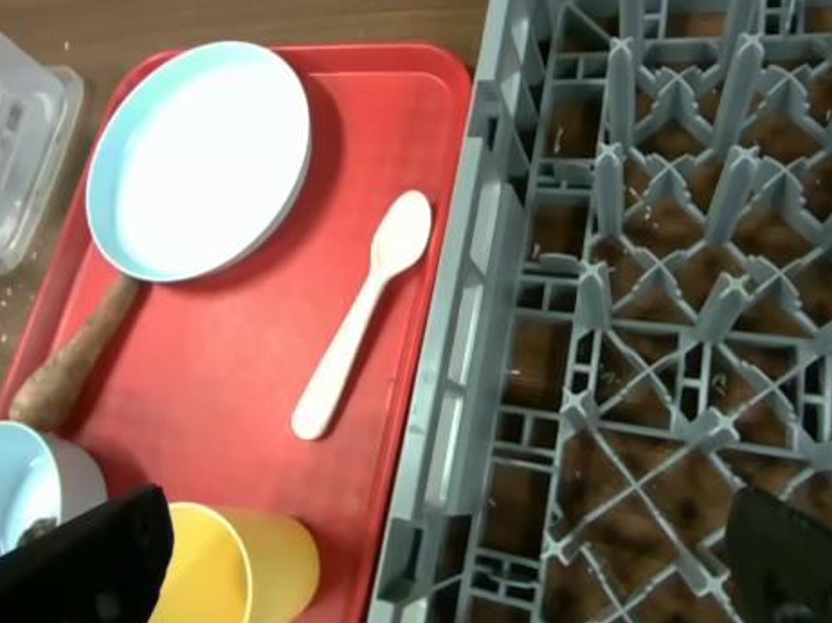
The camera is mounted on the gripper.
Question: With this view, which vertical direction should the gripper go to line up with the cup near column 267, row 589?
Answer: Down

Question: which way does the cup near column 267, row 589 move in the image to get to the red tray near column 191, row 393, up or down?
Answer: Up

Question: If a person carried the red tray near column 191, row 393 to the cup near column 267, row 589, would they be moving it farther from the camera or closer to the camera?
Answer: Closer

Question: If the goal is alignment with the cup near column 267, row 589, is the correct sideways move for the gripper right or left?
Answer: Left

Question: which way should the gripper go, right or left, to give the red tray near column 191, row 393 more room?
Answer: Right

